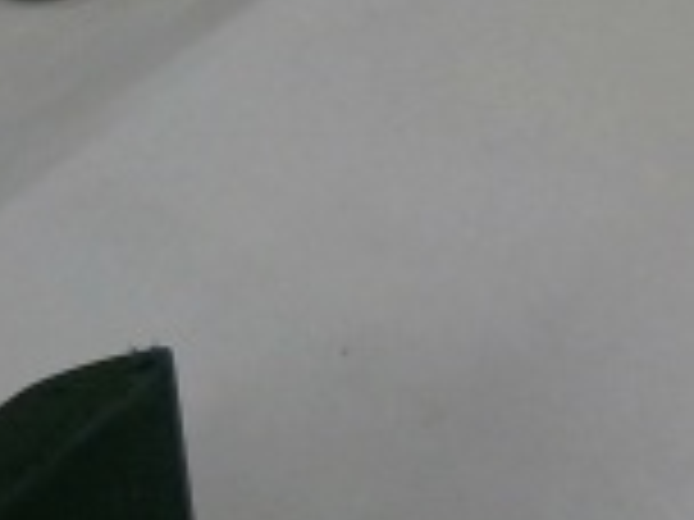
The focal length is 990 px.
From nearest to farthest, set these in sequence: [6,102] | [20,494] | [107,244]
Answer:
1. [20,494]
2. [107,244]
3. [6,102]

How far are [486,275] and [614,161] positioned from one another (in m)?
0.038

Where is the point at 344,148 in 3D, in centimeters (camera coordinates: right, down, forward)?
(0.0, -2.0, 18.8)

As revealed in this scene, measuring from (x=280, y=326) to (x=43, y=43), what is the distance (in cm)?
8.6

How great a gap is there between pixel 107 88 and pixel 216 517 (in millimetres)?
94

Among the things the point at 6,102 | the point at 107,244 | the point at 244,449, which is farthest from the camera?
the point at 6,102

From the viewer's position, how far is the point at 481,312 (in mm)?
160

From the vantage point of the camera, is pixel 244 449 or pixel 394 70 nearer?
pixel 244 449

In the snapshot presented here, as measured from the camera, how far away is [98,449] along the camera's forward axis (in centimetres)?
7.9

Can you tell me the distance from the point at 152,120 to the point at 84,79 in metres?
0.018

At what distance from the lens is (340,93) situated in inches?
7.80

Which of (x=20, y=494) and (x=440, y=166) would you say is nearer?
(x=20, y=494)

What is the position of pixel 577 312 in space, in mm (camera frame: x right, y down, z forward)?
(37, 8, 159)

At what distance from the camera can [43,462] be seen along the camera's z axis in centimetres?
7.3

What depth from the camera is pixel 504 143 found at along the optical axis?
0.611ft

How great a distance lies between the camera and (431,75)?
0.200 meters

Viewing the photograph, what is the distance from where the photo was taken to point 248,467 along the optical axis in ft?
0.478

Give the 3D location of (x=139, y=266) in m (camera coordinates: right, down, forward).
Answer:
(-0.032, 0.001, 0.172)

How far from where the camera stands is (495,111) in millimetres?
192

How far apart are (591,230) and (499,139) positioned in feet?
0.090

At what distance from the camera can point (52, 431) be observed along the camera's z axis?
0.078 meters

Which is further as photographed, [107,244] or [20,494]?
[107,244]
